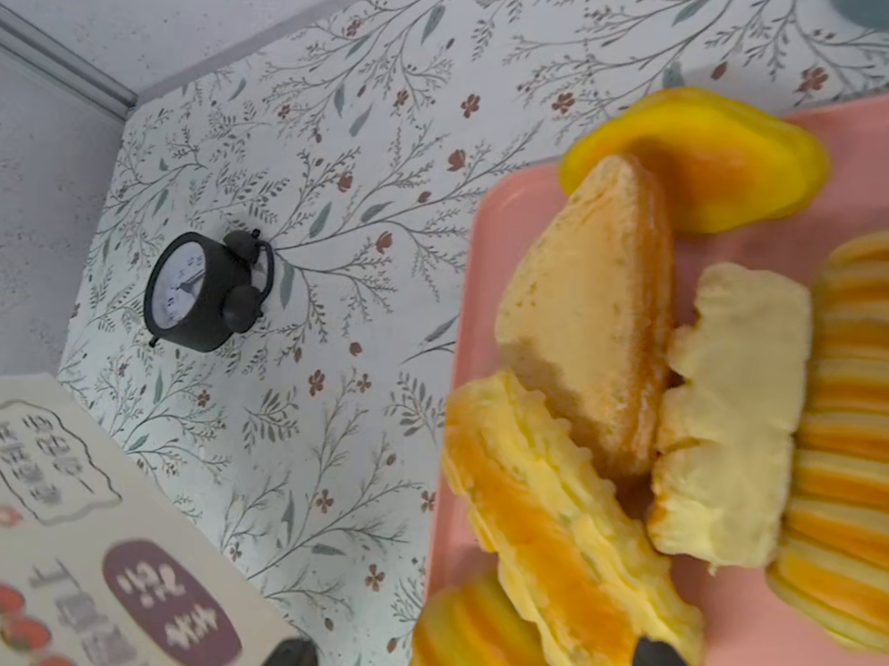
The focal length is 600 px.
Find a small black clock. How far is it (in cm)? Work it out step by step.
Location: (204, 300)
Endpoints: (209, 239), (209, 351)
Span in pixels = 351 - 239 = 112 px
True span ≈ 8.4 cm
Depth = focal length · true span / span in pixels = 600 · 8.4 / 112 = 45.0 cm
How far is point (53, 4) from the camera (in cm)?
64.0
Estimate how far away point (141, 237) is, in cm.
62.0
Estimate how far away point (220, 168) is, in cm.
57.5
